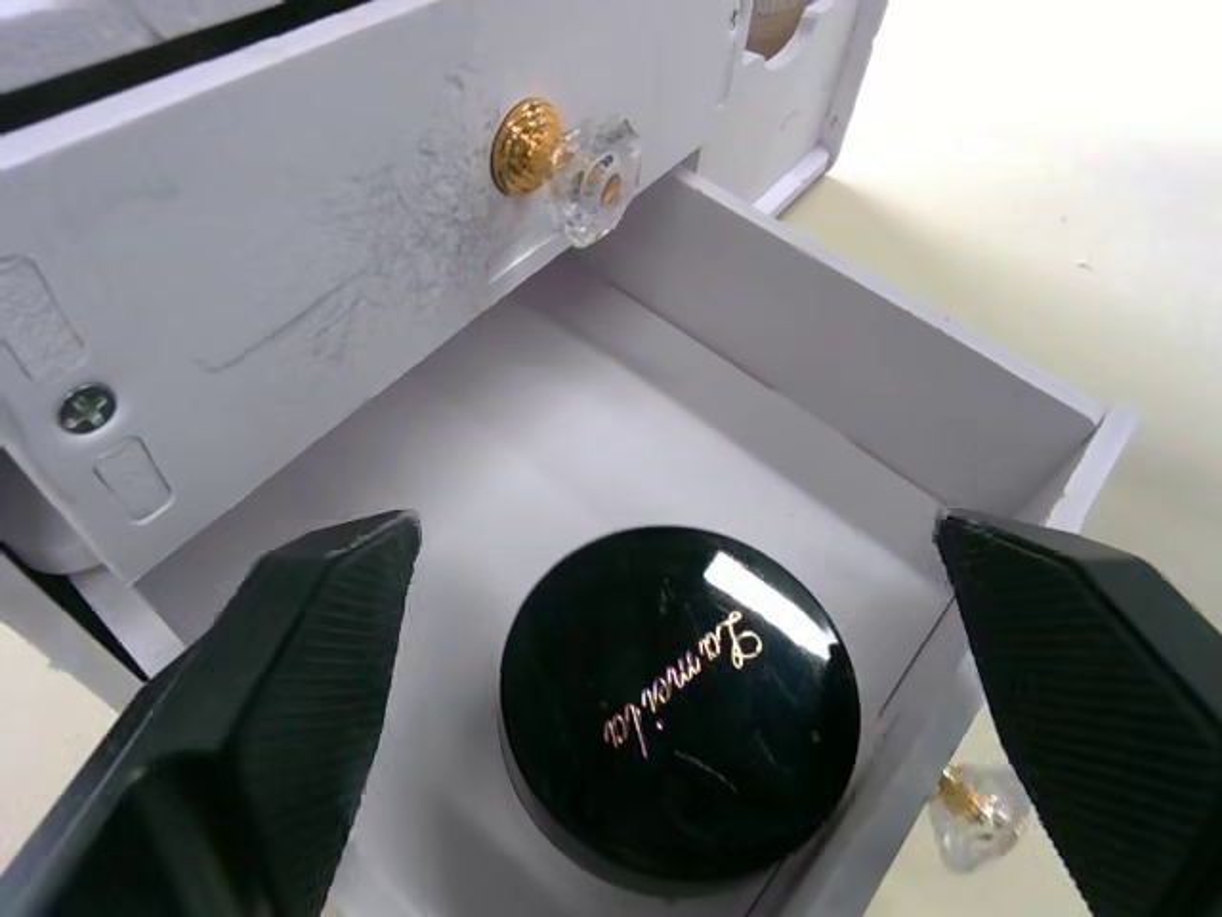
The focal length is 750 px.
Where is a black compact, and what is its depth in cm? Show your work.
Position in the image: (671, 698)
Edge pixels: (505, 728), (856, 689)
Span in the image = √((856 - 505)² + (728 - 689)²) = 353 px
Actual span ≈ 4.1 cm
Distance = focal length × actual span / span in the image = 750 × 4.1 / 353 = 8.7 cm
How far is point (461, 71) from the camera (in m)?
0.09
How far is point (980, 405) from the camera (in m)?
0.14
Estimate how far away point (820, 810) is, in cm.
7.9
